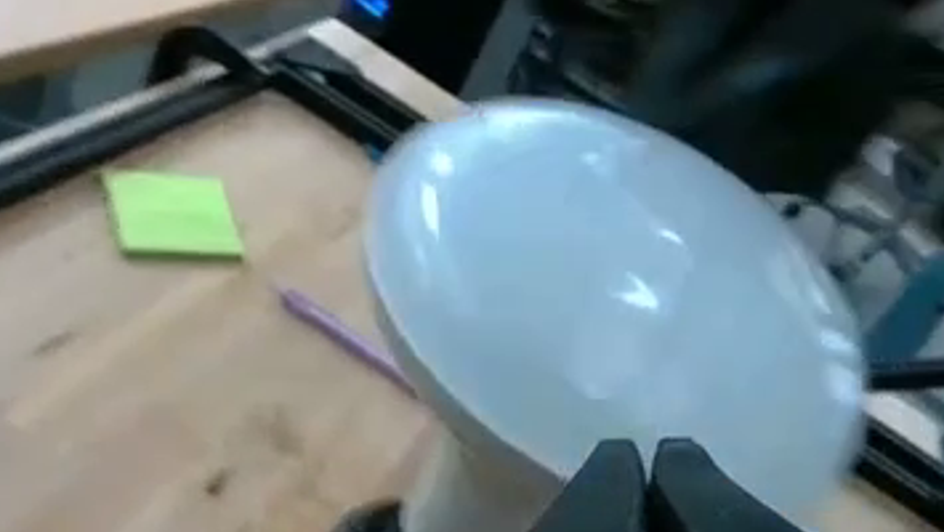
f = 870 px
Tell me how wide the green note is. [cm] Round it. Leave out the unit.
=> 7
Tell me how far into the scene the green note sits, measured from the camera. [cm] Round it. Leave out the unit.
=> 56
